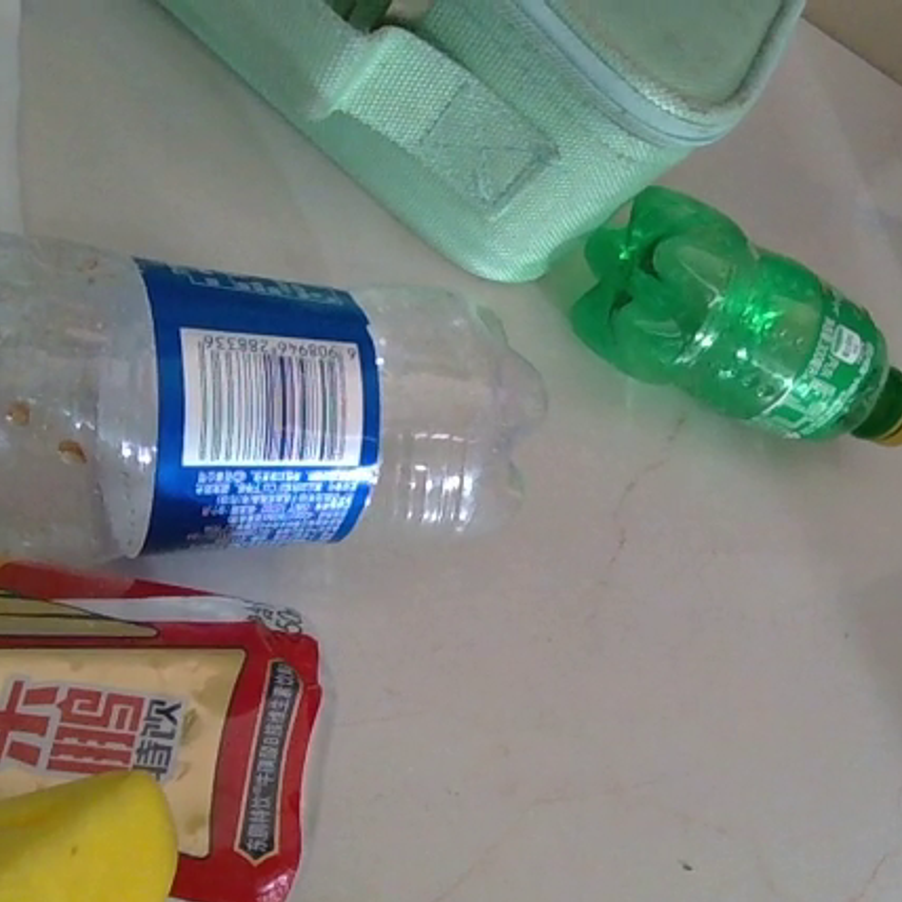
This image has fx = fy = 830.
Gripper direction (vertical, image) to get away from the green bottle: down.
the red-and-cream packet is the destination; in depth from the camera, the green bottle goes closer
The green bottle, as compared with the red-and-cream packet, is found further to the right in the image.
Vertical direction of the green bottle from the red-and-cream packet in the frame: up
